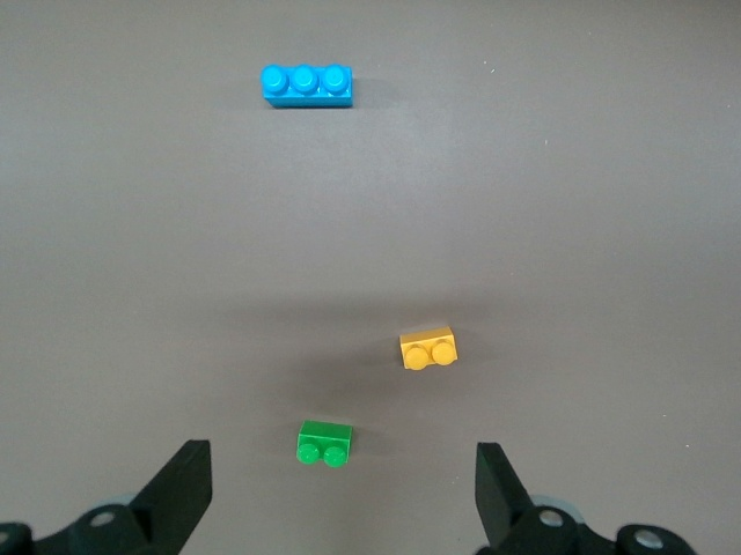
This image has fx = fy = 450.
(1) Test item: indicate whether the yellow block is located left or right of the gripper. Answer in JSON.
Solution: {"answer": "right"}
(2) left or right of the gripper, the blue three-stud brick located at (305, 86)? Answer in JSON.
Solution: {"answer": "left"}
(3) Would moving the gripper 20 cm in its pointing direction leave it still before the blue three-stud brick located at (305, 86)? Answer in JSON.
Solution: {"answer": true}
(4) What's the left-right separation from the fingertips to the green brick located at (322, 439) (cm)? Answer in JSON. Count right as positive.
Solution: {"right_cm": -5.2}
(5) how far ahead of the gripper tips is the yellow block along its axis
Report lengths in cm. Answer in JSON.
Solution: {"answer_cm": 34.2}
